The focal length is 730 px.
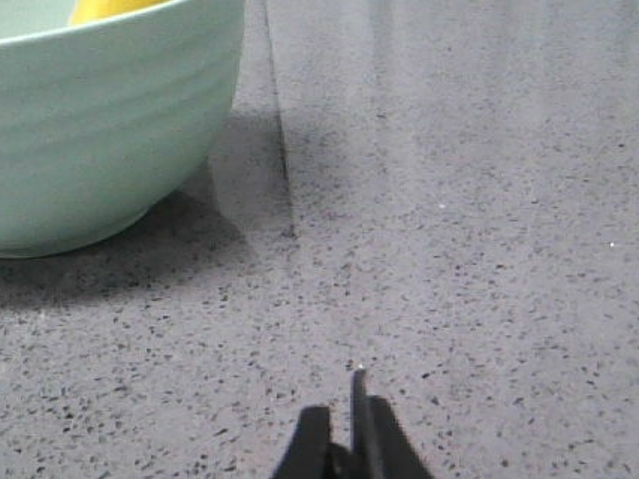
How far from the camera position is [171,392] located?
0.222 meters

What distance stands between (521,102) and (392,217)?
146 millimetres

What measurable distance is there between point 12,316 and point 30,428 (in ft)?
0.209

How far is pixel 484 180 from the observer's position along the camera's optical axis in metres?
0.328

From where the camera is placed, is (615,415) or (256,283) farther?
(256,283)

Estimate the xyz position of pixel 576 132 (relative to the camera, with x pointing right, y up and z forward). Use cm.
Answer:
(12.7, 5.3, 36.5)

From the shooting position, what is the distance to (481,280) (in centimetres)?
25.9

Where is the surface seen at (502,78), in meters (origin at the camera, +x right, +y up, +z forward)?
(0.110, 0.096, 0.444)

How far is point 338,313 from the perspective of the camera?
0.249 m

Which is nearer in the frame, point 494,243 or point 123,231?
point 494,243

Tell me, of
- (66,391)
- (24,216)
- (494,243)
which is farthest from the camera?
(494,243)

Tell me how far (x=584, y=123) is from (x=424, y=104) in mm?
89

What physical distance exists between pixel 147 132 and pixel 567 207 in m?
0.168

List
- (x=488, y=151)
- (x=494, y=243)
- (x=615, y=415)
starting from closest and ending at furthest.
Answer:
1. (x=615, y=415)
2. (x=494, y=243)
3. (x=488, y=151)

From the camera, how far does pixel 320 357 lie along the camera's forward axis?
0.755ft

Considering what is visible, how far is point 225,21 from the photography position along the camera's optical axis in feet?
0.867

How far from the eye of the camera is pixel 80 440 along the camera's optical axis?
0.207 meters

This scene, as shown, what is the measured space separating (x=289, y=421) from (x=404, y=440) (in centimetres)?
11.3

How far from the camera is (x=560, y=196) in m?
0.308

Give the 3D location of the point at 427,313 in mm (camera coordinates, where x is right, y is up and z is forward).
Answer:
(36, -25, 245)

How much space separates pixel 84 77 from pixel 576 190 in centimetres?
20.1

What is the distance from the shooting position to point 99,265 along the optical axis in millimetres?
290

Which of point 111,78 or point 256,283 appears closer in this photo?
point 111,78
